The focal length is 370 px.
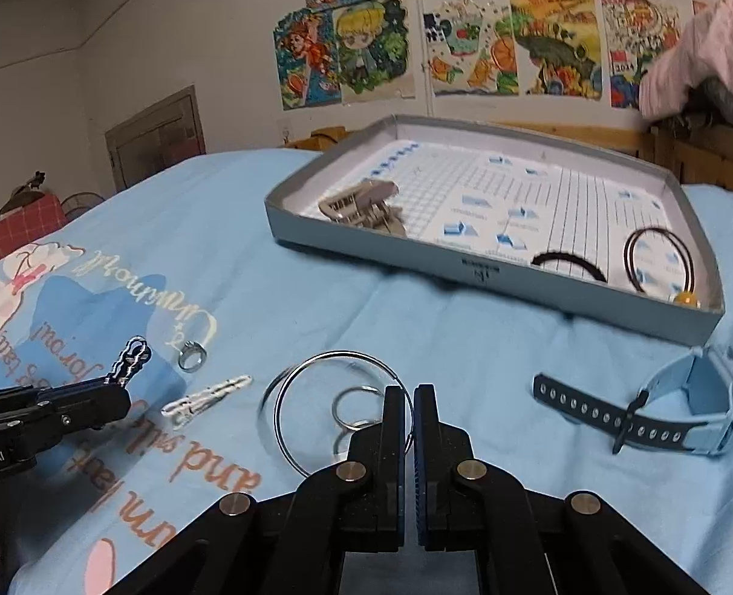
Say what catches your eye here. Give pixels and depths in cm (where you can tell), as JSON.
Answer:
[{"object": "large thin metal hoop", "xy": [279, 399]}, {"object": "white clip", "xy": [205, 399], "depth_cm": 19.1}, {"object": "grey cardboard tray", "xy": [459, 257], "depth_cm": 22.2}, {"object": "light blue watch", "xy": [695, 408], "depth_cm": 12.5}]

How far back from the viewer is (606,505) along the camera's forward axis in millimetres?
57

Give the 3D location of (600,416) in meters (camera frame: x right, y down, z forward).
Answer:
(0.100, 0.052, 0.132)

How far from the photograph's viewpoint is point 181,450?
0.505 ft

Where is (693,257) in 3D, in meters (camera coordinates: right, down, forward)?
(0.261, -0.034, 0.212)

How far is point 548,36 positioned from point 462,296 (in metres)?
1.033

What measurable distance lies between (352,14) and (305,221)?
1.110 meters

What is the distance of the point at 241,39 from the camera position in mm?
1142

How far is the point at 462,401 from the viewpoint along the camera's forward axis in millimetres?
168

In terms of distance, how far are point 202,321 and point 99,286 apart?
123 millimetres

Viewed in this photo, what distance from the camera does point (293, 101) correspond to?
1.212 m

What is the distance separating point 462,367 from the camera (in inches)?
7.42

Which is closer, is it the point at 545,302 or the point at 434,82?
the point at 545,302

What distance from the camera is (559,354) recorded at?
0.186 meters

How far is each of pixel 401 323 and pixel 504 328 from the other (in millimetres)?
62

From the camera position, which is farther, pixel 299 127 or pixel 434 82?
pixel 299 127

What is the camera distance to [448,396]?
172 mm

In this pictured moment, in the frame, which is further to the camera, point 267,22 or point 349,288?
point 267,22
